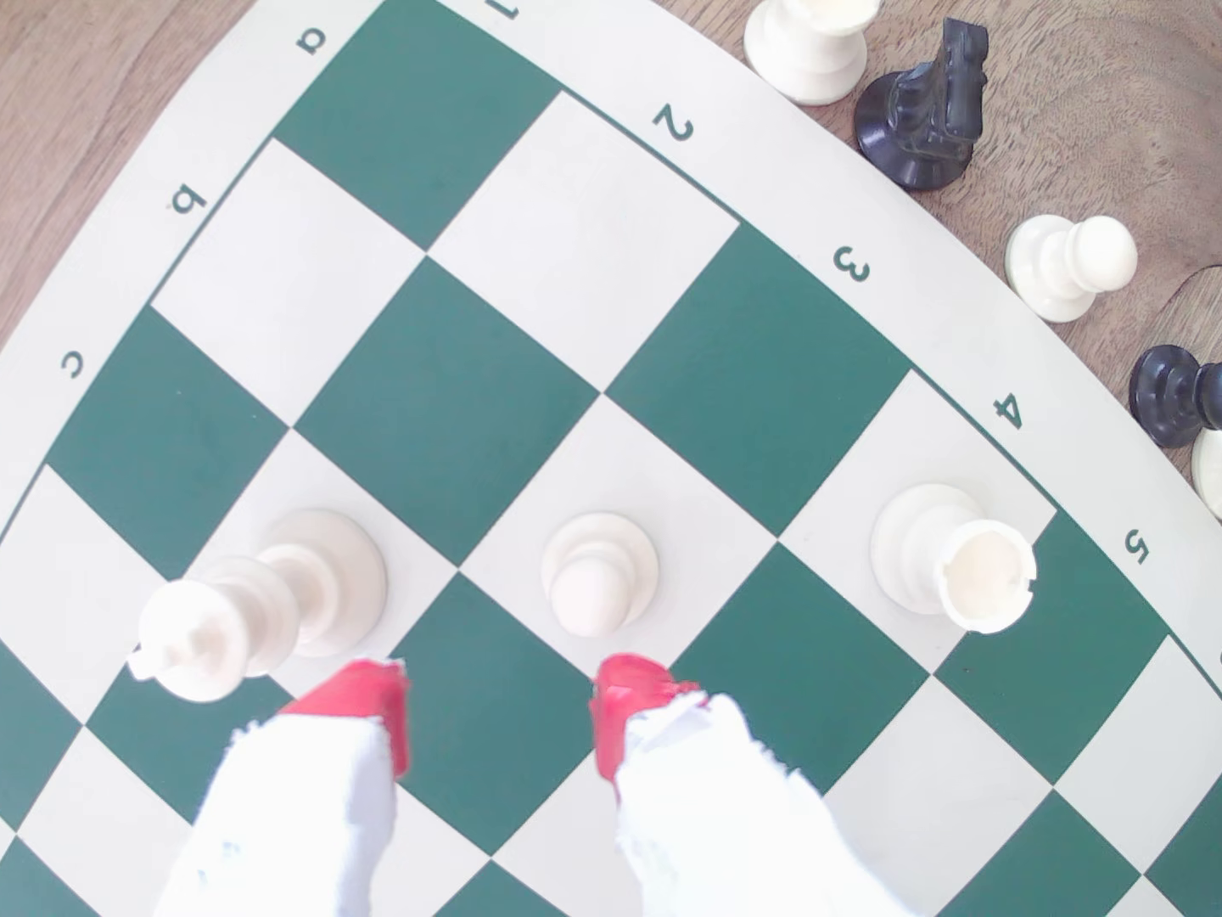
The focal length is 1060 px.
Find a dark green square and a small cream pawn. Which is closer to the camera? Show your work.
Dark green square: pixel (443, 412), depth ≈ 17.3 cm
Small cream pawn: pixel (1071, 259), depth ≈ 13.7 cm
Depths: 13.7 < 17.3
Closer to the camera: small cream pawn
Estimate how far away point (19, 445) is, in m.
0.186
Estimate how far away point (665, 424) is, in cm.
16.8
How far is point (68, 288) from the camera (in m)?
0.182
